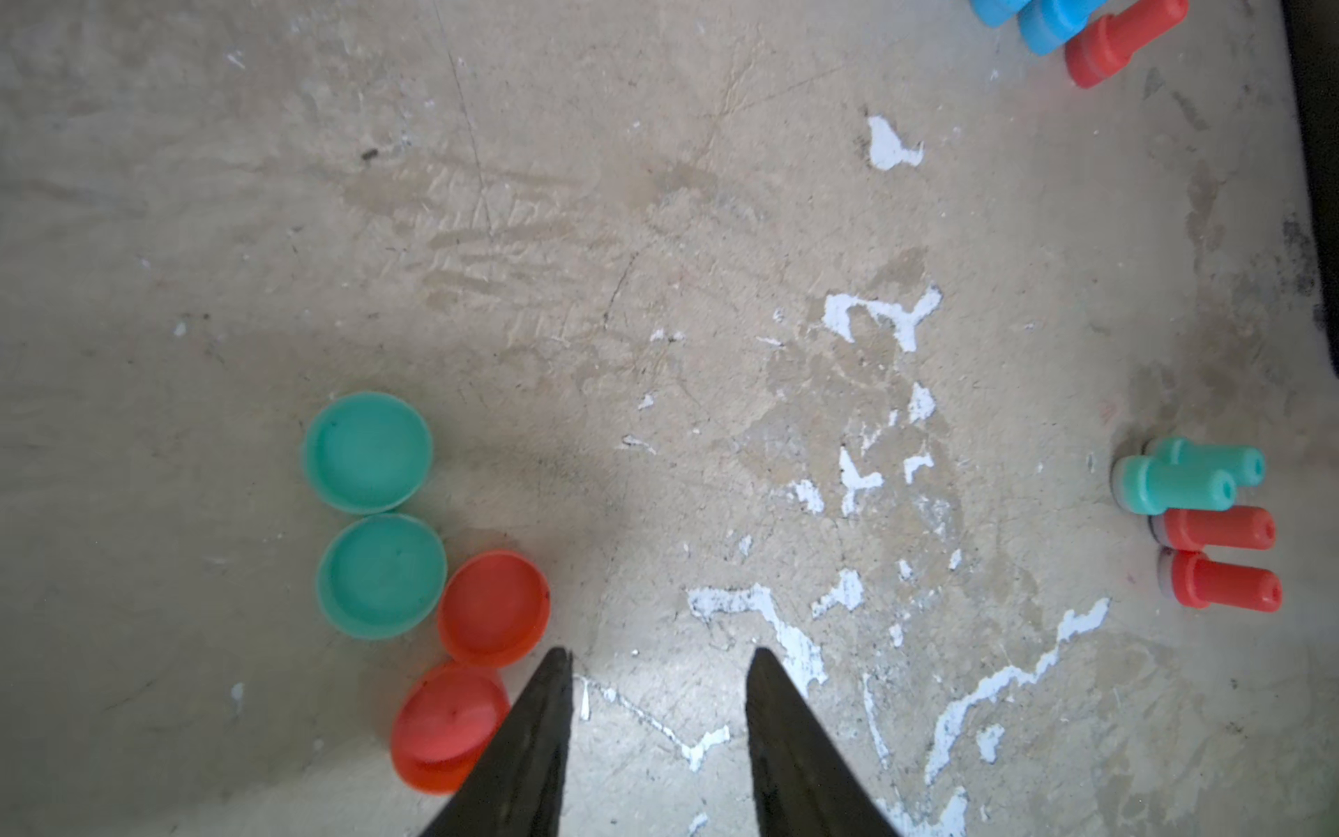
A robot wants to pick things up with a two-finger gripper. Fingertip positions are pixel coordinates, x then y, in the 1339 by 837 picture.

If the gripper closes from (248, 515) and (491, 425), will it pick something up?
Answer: Yes

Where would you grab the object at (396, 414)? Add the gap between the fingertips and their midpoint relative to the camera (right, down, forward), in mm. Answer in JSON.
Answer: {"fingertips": [[277, 694], [584, 520]], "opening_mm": 75, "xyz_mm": [-54, 44, 118]}

